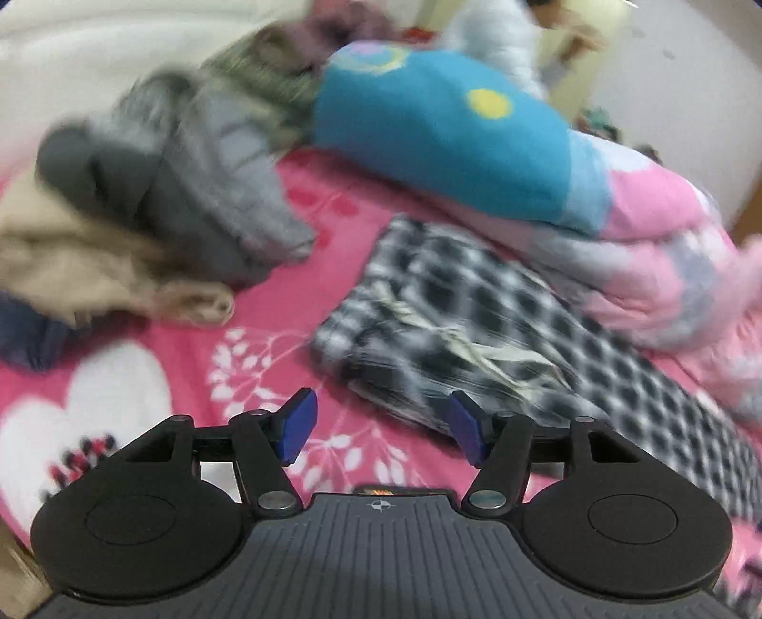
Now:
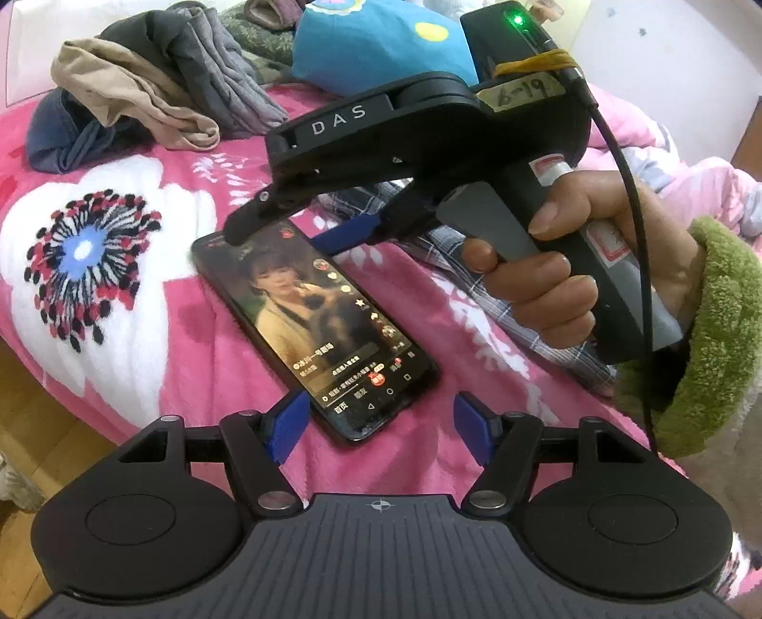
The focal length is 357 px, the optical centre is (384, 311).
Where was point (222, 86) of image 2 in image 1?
[228, 223]
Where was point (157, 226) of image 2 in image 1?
hidden
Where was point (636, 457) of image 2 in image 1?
on the gripper
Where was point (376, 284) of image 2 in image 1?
hidden
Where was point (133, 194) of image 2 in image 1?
hidden
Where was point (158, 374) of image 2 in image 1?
out of view
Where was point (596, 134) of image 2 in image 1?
[656, 227]
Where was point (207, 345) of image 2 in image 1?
out of view
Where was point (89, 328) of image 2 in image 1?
out of view
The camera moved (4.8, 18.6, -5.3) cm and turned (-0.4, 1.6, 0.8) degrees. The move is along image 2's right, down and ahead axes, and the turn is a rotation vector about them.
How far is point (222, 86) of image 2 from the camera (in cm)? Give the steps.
Same point in image 1: (228, 223)
Lens distortion: too large to triangulate
Depth by eye ≈ 31.7 cm
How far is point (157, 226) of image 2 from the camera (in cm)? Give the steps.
Same point in image 1: hidden, so can't triangulate
Depth by eye ≈ 21.2 cm
